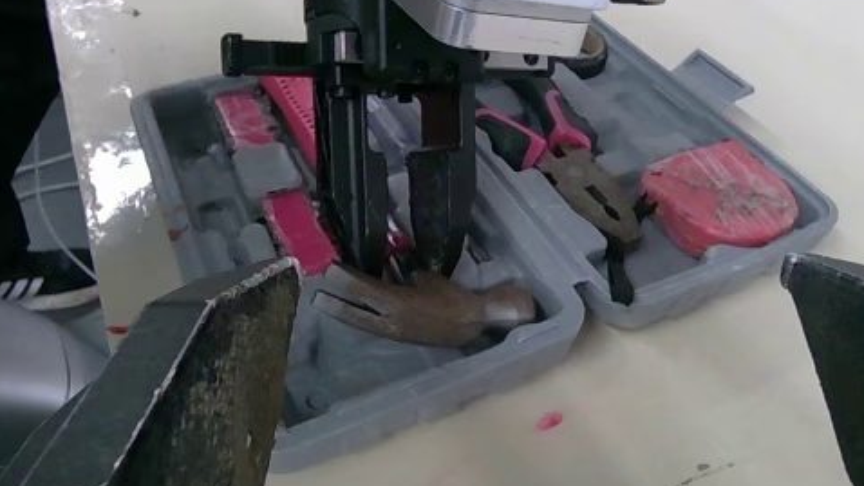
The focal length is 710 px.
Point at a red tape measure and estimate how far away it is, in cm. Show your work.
Position in the image: (718, 192)
Opposite edges: (653, 216), (785, 182)
Span in the image = sqrt((785 - 653)**2 + (216 - 182)**2) = 136 px
Physical span ~ 5.9 cm
Distance from the camera = focal length * physical span / span in the image = 710 * 5.9 / 136 = 30.8 cm
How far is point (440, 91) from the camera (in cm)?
22.4
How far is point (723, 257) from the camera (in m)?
0.266
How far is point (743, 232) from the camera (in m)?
0.271
